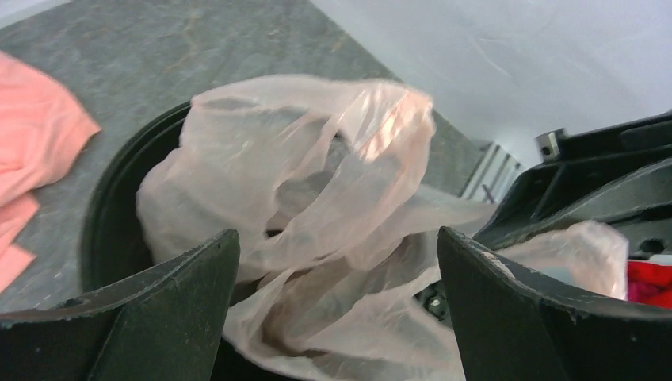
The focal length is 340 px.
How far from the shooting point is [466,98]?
2.344ft

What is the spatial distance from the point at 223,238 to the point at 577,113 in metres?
0.686

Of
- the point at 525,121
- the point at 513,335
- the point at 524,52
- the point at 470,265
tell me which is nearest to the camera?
the point at 513,335

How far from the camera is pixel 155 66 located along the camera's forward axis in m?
0.543

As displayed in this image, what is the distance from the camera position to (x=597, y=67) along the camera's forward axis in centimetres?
53.9

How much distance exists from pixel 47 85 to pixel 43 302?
28.7 centimetres

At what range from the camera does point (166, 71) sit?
546 mm

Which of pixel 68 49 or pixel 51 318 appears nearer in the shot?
pixel 51 318

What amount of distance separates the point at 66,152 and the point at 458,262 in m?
0.511

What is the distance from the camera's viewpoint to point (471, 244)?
11.7 centimetres

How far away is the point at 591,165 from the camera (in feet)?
0.592

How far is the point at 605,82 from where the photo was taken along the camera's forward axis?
54.7 centimetres

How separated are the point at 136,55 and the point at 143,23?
0.069 meters

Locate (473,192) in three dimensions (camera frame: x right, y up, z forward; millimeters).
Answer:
(261, -2, 676)

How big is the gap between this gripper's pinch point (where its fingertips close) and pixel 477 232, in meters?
0.085

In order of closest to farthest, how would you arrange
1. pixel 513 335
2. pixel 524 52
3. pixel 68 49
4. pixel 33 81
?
1. pixel 513 335
2. pixel 33 81
3. pixel 68 49
4. pixel 524 52

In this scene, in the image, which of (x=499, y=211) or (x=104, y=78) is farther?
(x=104, y=78)

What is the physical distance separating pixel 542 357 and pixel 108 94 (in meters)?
0.606

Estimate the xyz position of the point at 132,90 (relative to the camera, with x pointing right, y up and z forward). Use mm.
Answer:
(-317, 153, 516)

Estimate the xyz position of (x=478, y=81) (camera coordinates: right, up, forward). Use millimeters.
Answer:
(269, 217, 671)

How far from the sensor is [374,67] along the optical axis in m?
0.708

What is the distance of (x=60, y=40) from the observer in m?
0.505

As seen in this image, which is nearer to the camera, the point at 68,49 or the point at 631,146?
the point at 631,146

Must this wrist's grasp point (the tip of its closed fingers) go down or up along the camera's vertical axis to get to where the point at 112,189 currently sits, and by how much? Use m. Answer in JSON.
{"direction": "up", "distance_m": 0.020}

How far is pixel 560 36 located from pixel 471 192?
0.297m

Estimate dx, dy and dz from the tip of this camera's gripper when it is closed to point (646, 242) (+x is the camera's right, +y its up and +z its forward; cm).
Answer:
(14.0, -0.4, 0.4)

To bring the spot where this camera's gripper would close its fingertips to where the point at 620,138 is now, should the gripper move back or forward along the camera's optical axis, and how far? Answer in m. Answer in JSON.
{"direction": "forward", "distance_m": 0.026}
